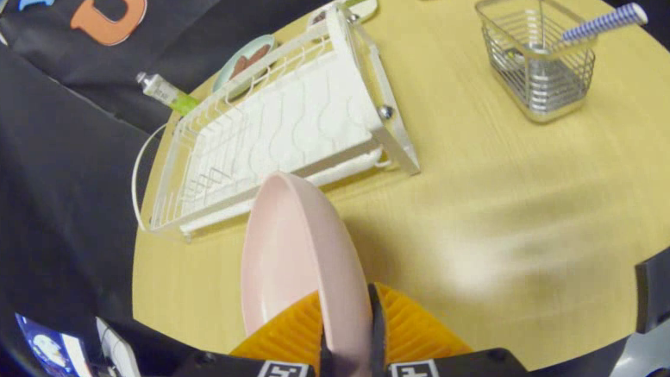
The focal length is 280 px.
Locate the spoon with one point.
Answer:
(600, 23)

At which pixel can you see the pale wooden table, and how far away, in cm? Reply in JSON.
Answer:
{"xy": [526, 249], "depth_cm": 16.2}

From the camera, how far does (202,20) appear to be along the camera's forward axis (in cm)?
57.5

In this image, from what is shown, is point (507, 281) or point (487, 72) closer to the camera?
point (507, 281)

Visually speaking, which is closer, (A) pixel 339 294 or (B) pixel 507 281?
(A) pixel 339 294

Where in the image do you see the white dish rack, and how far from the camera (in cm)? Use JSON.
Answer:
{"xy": [277, 128], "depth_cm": 39.0}

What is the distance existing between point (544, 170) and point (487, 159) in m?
0.052

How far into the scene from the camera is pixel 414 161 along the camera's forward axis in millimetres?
229

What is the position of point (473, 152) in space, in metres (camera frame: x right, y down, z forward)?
(0.120, -0.035, 0.218)

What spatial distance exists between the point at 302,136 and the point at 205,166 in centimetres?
23.5

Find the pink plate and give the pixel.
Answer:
[299, 267]

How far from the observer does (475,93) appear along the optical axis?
0.787ft

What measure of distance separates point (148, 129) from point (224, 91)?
78.7cm

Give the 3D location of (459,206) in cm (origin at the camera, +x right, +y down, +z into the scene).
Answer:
(9.9, 1.7, 20.7)

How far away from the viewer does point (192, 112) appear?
477 millimetres

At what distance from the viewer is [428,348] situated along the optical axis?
3.09 inches

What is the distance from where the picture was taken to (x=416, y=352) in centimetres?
7.7

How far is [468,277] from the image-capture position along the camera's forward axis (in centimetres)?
17.8

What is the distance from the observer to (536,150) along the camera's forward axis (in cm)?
18.5

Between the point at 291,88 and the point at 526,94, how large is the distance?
0.349m

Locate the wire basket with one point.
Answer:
(536, 55)

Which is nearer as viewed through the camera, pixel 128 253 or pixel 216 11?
pixel 216 11
